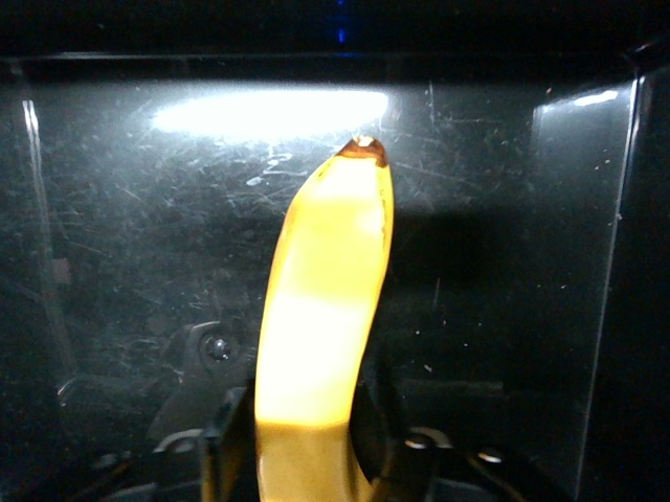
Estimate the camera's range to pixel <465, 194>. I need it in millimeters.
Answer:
145 millimeters
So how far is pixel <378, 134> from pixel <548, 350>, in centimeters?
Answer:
10.5 centimeters
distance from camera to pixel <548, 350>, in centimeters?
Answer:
15.7 centimeters
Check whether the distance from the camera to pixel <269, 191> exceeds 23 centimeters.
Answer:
No
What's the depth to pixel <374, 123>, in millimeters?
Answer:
141 millimeters
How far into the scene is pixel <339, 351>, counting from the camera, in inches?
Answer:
4.8 inches
